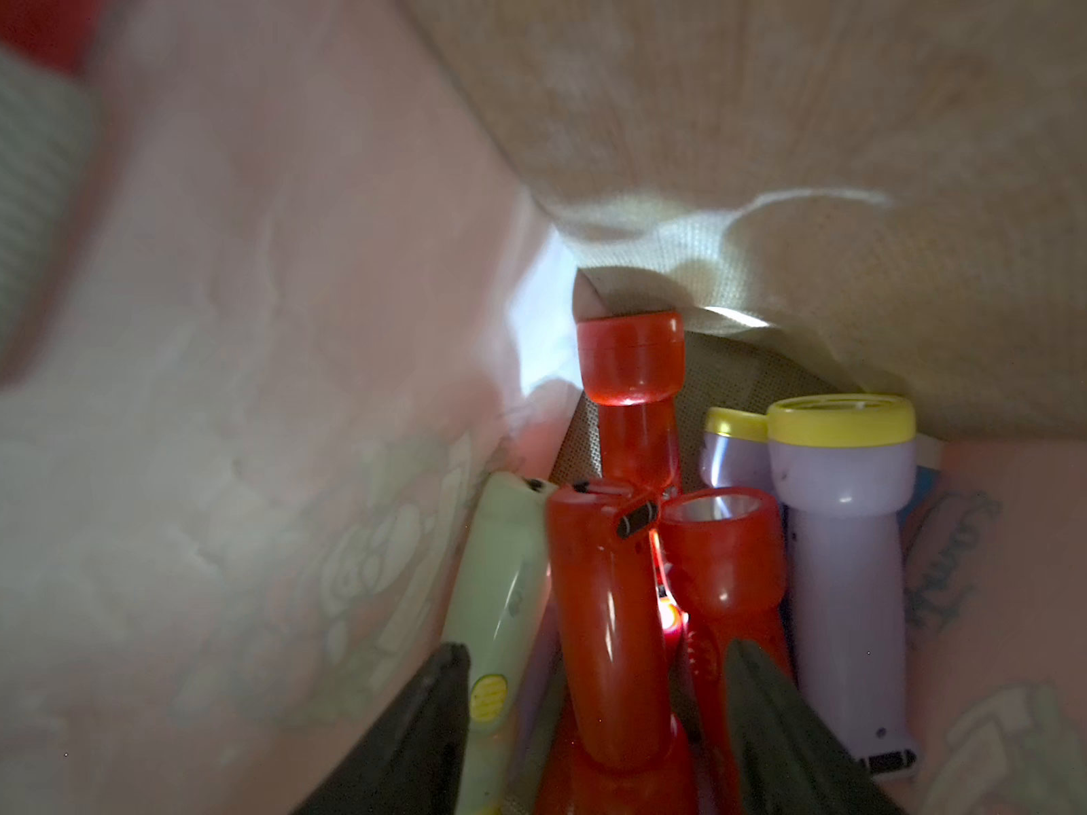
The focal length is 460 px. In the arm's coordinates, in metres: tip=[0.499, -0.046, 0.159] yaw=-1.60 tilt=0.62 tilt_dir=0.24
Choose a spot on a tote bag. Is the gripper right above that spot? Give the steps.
Tote bag: at (950, 212)
Spot straight below the gripper: (627, 607)
Offset right in the image ≈ 0.057 m
Offset up in the image ≈ 0.073 m
Image right, in the arm's axes = (cos(yaw), sin(yaw)) = (cos(-1.60), sin(-1.60)) = (-0.029, -1.000)
Image up, in the arm's axes = (-sin(yaw), cos(yaw)) = (1.000, -0.029)
Move = offset right × image right + offset up × image up = 0.057 × (-0.029, -1.000) + 0.073 × (1.000, -0.029) = (0.071, -0.059) m
New position = tip + move = (0.499, -0.046) + (0.071, -0.059) = (0.570, -0.105) m
Length of the move = √(0.071² + (-0.059)²) = 0.092 m
Lined up (within 0.02 m)? 0.092 ≥ 0.02, so no
